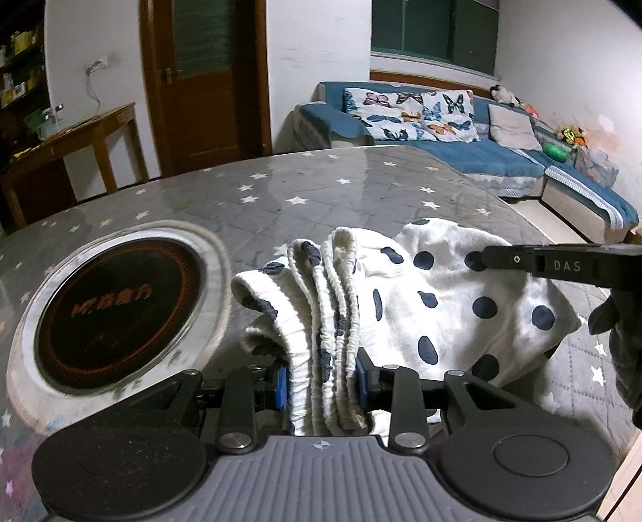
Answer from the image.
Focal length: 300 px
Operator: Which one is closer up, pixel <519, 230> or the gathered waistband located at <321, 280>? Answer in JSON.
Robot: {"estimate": "gathered waistband located at <321, 280>"}
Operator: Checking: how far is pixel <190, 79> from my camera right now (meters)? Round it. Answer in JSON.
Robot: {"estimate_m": 1.70}
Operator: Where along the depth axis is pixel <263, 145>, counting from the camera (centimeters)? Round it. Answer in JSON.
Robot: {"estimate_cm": 206}
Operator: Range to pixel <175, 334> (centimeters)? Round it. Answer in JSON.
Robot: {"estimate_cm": 24}
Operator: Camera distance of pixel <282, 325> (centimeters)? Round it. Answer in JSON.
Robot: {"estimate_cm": 13}
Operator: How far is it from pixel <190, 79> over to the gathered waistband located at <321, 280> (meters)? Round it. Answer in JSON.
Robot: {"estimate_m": 2.43}
